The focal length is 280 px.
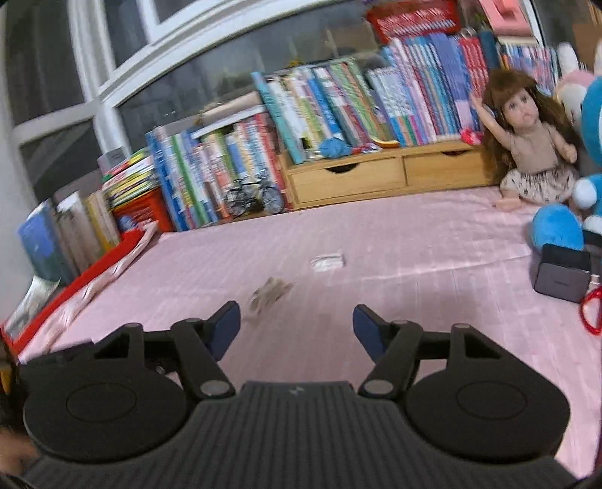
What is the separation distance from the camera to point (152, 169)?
2.232ft

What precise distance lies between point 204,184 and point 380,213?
1.534 ft

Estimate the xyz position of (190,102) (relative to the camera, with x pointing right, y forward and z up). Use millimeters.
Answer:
(-393, 880, 506)

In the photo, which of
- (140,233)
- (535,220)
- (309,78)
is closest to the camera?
(535,220)

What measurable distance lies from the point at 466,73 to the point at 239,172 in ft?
1.940

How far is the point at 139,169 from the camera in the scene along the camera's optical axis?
2.260ft

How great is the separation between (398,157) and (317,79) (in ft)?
0.830

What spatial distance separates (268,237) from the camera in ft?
1.755

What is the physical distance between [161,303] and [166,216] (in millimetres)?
399

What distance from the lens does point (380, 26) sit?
0.459 metres

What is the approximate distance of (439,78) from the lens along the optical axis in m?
0.453

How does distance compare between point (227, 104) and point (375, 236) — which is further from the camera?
point (227, 104)

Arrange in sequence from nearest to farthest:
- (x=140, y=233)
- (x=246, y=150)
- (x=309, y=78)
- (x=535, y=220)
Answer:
(x=535, y=220)
(x=309, y=78)
(x=246, y=150)
(x=140, y=233)

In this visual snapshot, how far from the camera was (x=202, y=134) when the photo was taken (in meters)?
0.643

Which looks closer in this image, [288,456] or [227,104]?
[288,456]

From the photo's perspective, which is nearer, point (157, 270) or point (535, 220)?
point (535, 220)

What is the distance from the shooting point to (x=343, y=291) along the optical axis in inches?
12.92

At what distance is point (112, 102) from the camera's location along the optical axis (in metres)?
0.840

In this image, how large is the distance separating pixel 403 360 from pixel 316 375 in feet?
0.621

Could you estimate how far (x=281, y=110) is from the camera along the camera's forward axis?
59.9 centimetres

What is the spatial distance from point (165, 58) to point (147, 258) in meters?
0.666

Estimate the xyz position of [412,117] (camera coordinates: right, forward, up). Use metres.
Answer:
(0.230, 0.495, 0.249)

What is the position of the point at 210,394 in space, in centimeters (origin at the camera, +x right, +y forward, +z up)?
(-1.9, 5.2, -3.3)
